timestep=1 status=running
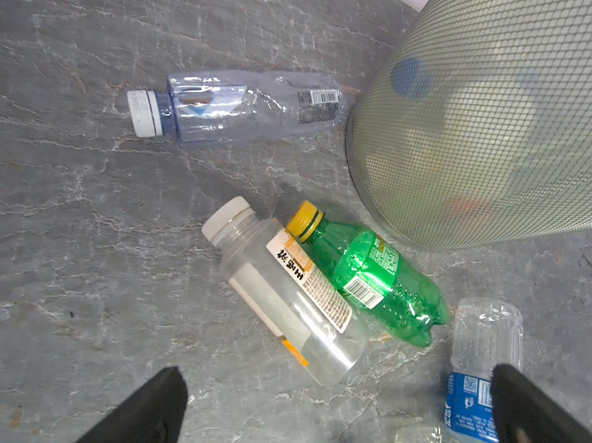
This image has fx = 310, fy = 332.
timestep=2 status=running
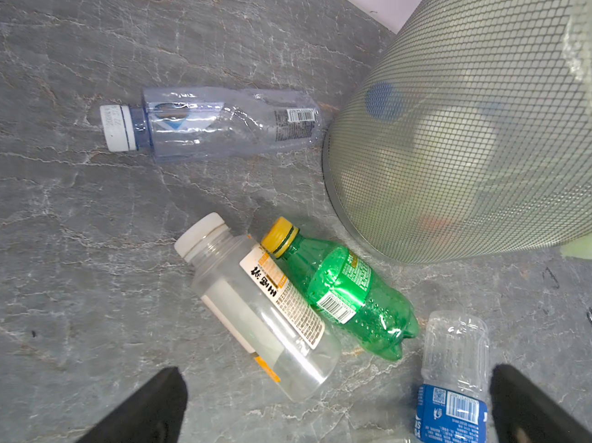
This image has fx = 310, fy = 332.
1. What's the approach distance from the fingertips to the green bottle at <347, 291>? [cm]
approximately 14.3 cm
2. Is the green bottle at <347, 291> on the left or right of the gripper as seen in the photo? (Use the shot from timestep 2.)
right
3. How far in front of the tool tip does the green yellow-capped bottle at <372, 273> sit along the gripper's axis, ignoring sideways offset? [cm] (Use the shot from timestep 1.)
approximately 14.3 cm
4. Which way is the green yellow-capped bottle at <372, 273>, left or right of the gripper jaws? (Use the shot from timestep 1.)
right
